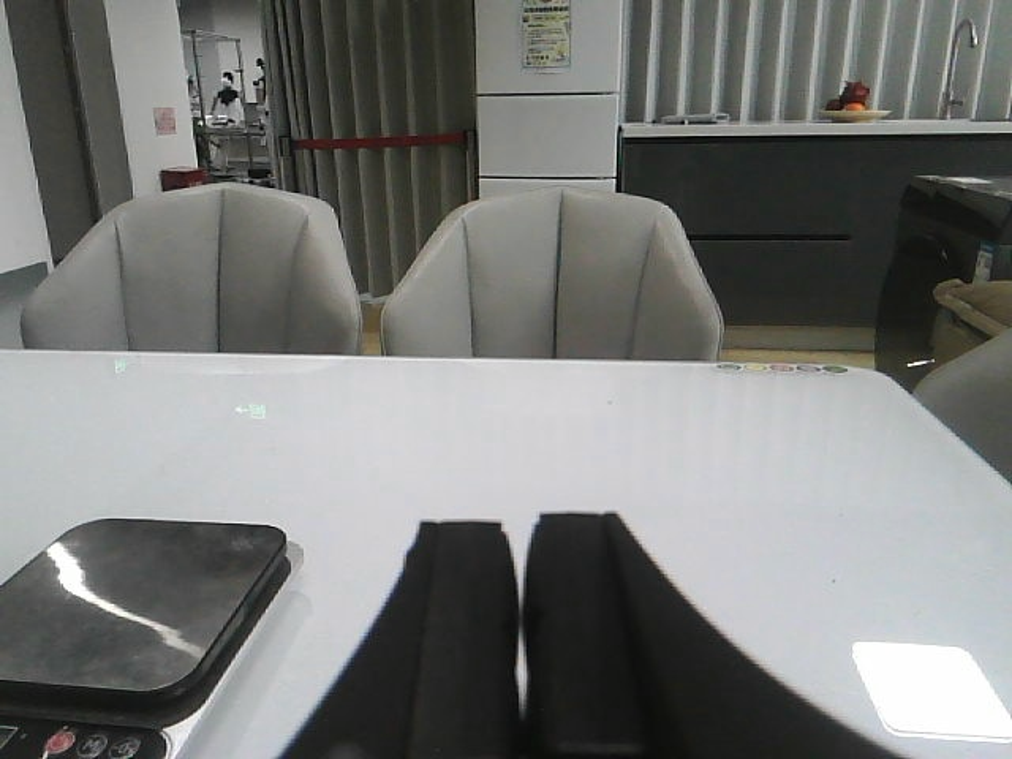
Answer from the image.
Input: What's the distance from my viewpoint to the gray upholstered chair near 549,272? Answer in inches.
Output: About 46.7 in.
